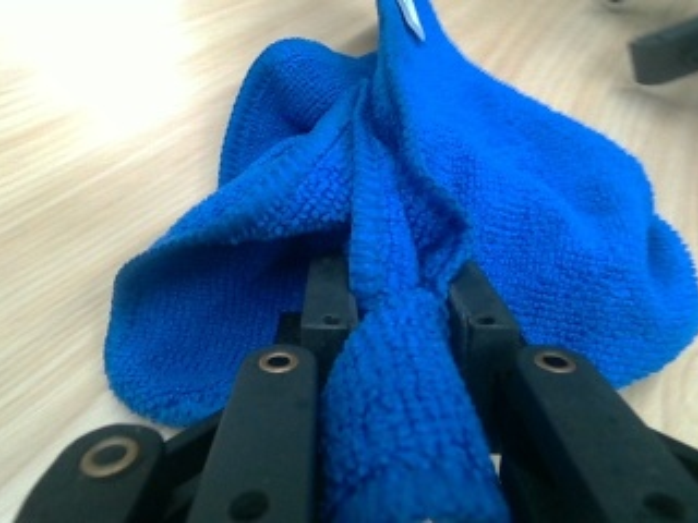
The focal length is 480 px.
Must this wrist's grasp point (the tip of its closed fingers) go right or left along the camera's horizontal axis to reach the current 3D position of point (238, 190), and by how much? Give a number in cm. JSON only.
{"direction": "left", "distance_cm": 3.1}

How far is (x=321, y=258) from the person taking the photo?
4.01 inches

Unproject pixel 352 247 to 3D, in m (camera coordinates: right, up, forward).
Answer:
(0.001, 0.003, 0.095)

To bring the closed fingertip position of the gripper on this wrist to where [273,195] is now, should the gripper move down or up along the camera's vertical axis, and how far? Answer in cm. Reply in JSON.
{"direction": "up", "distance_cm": 2.1}

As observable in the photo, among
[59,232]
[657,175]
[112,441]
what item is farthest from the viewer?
[657,175]

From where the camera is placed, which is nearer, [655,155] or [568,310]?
[568,310]

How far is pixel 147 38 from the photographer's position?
17.8 centimetres

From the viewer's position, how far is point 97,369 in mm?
107

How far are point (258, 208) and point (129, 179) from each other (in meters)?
0.069

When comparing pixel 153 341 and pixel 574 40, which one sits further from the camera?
pixel 574 40

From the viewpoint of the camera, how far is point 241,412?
0.061 meters

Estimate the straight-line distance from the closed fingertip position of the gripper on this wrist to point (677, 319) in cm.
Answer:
7.5

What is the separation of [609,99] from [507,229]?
15.0cm

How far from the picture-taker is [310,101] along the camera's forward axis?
14.1cm

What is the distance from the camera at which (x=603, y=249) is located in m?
0.113

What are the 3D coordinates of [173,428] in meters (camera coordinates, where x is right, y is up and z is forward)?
(-0.034, -0.032, 0.091)

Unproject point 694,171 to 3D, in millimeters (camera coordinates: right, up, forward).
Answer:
(144, 38, 198)

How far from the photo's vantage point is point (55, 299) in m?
0.119

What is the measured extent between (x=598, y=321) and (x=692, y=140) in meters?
0.153

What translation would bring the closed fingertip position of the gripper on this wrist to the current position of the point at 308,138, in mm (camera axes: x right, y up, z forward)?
(-18, 38, 2)

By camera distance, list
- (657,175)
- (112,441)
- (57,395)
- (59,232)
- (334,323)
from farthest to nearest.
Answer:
(657,175), (59,232), (57,395), (334,323), (112,441)

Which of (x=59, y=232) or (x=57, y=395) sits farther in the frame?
(x=59, y=232)

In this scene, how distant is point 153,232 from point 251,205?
0.175 feet

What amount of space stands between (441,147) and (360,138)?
0.019m

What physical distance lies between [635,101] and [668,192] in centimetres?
5.6

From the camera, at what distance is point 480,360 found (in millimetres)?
79

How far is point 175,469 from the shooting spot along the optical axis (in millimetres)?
65
